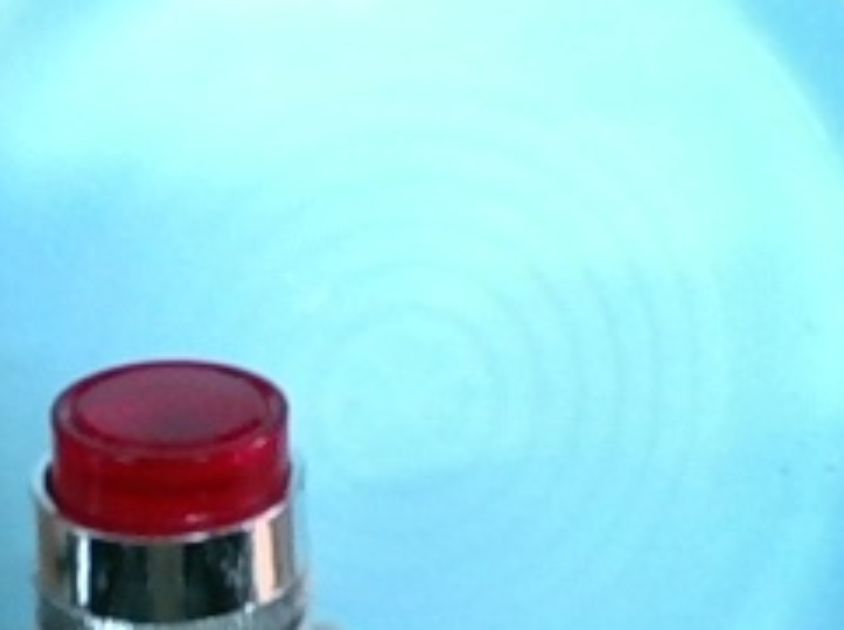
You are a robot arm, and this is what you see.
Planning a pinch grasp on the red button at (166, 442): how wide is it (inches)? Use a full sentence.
To fit around the red button at (166, 442), the fingers should spread 0.9 inches.
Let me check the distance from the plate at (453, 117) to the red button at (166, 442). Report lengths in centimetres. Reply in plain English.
Straight-line distance, the plate at (453, 117) to the red button at (166, 442): 11.2 centimetres.
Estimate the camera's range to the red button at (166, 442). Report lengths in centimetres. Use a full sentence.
The camera is separated from the red button at (166, 442) by 12.6 centimetres.
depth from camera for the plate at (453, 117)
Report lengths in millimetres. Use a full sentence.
Measured from the camera, the plate at (453, 117) is 224 millimetres away.
